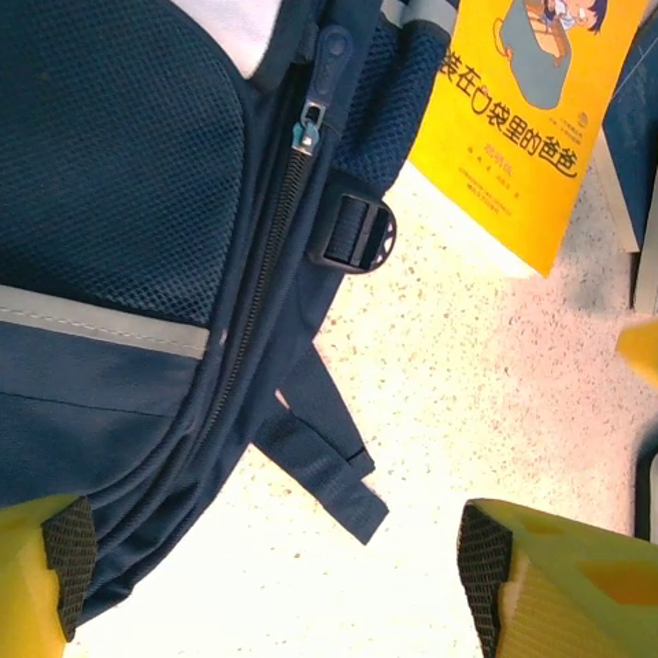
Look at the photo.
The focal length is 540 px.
### Splitting the image down the middle and listing items per half, on which half's list, right or left, does the bag at [32, 206] not appear?
right

### A bar sliding in from the right side of the image would reach which one last, the buckle at [354, 230] or the yellow book at [525, 124]?
the buckle

### With pixel x growing to the right, is the x of the buckle at [354, 230] minus the x of the yellow book at [525, 124] positive or negative?
negative

